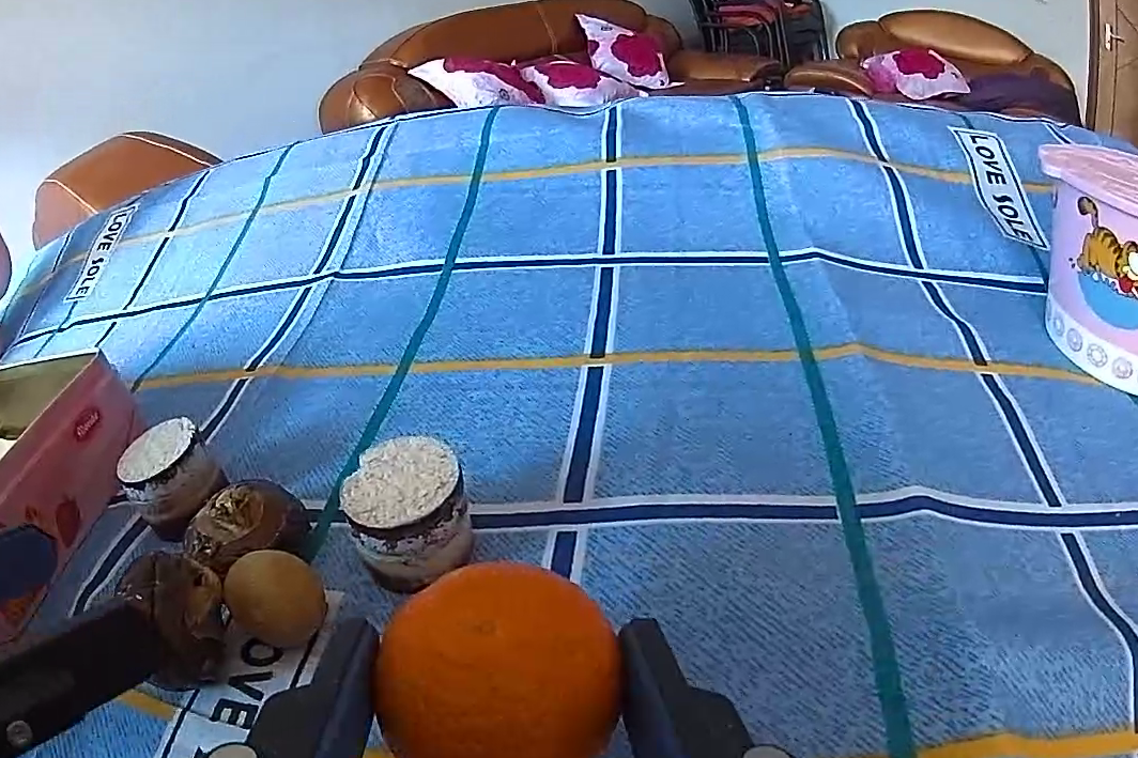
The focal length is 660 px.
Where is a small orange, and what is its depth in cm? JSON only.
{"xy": [500, 666], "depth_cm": 10.1}
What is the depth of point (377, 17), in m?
2.29
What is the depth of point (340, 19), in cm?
219.8
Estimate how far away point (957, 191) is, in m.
0.27
